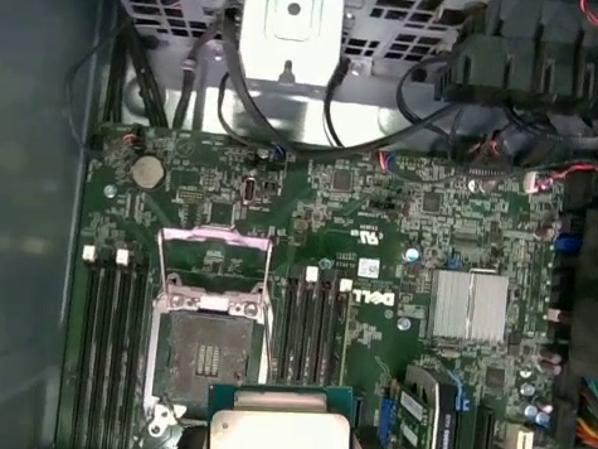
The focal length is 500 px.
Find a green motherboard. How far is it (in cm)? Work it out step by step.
Location: (394, 288)
Opposite edges: (70, 306), (547, 325)
Size in pixels = sqrt((547 - 70)^2 + (325 - 306)^2) = 477 px
Physical size: about 30.4 cm
Distance from the camera = focal length * physical size / size in pixels = 500 * 30.4 / 477 = 31.9 cm
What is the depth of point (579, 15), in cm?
24.2
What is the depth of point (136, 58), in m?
0.330
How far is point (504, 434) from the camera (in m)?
0.312
